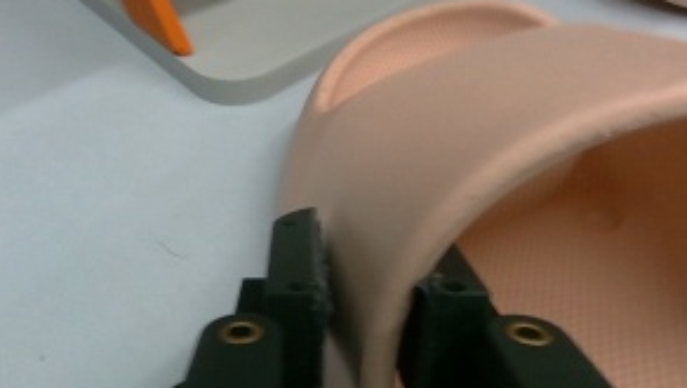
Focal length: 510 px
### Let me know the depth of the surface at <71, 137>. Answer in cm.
Around 18.6 cm.

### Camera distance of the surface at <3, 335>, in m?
Around 0.133 m.

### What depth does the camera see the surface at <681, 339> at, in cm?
Around 11.7 cm.

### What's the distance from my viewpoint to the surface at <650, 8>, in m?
Around 0.263 m.

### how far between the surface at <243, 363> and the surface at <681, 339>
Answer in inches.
Around 4.1 in.

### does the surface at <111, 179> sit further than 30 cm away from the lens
Nope.

